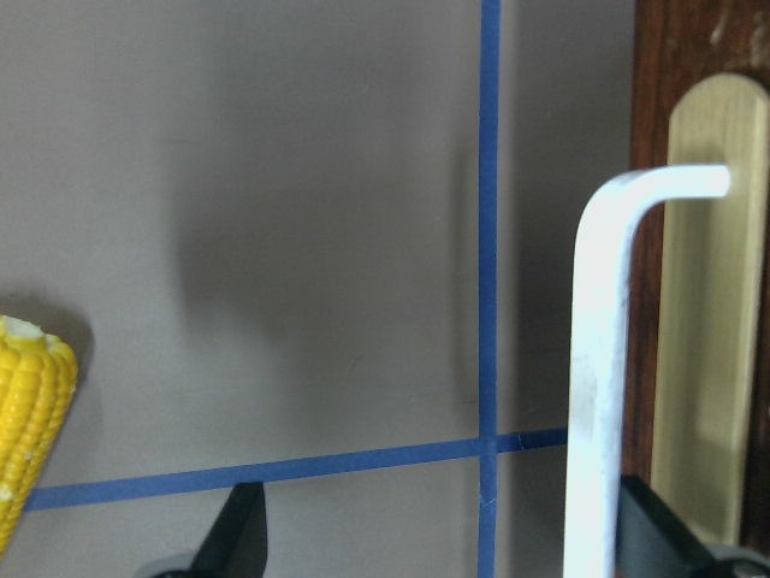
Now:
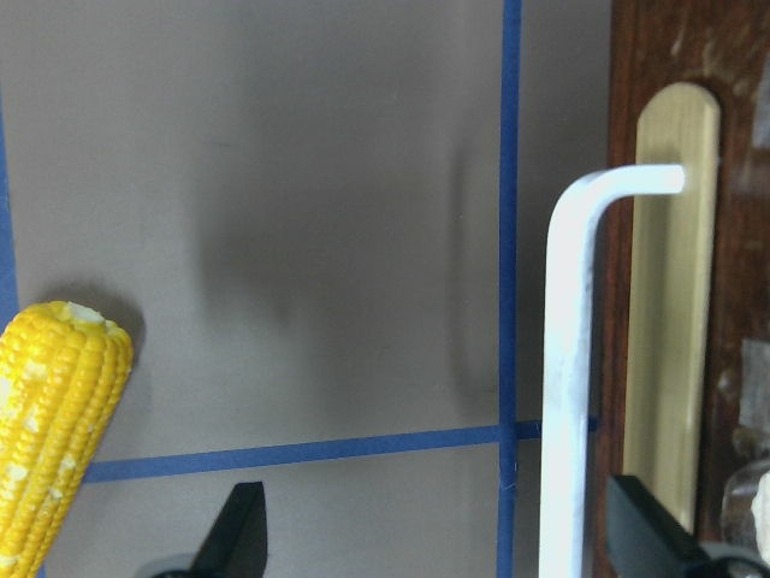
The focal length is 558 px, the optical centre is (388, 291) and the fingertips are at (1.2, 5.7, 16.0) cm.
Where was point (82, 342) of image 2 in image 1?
[15, 362]
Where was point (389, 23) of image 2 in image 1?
[360, 9]
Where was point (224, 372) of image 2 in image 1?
[183, 388]
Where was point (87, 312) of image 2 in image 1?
[24, 327]
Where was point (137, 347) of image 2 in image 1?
[84, 363]
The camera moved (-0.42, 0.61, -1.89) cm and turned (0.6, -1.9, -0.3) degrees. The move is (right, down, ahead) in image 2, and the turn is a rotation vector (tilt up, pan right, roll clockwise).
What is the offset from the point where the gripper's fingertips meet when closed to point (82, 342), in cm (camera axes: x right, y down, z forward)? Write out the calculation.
Same point in image 1: (15, 362)
Lens distortion: small
Corrected for the turn = (15, 362) rotated by (-0.6, 1.9, 0.3) degrees = (40, 365)
Disparity in x = 40 - 82 = -42 px
Pixels from centre = 40 - 388 = -348 px
Depth = (focal length * move right - pixels from centre * move ahead) / disparity = (558 * (-0.42) - (-348) * (-1.89)) / (-42) = (-234.36 - 657.72) / (-42) = -892.08 / (-42) = 21.2 cm
Right of the camera = (x - centre x) * depth / focal length = (82 - 388) * 21.2 / 558 = -11.6 cm
Down from the camera = (y - centre y) * depth / focal length = (342 - 291) * 21.2 / 558 = 1.9 cm
Offset = (right, down, depth) - fingertips = (-11.6, 1.9, 21.2) - (1.2, 5.7, 16.0) = (-12.8, -3.8, 5.2) cm
Between the fingers? no
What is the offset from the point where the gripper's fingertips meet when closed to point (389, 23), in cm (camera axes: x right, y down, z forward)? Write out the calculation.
Same point in image 1: (360, 9)
Lens distortion: small
Corrected for the turn = (360, 9) rotated by (-0.6, 1.9, 0.3) degrees = (380, 16)
Disparity in x = 380 - 389 = -9 px, too small to triangulate
Depth by eye: about 27.1 cm
Right of the camera = (x - centre x) * depth / focal length = (389 - 388) * 27.1 / 558 = 0.0 cm
Down from the camera = (y - centre y) * depth / focal length = (23 - 291) * 27.1 / 558 = -13.0 cm
Offset = (right, down, depth) - fingertips = (0.0, -13.0, 27.1) - (1.2, 5.7, 16.0) = (-1.2, -18.7, 11.1) cm
Between the fingers? no
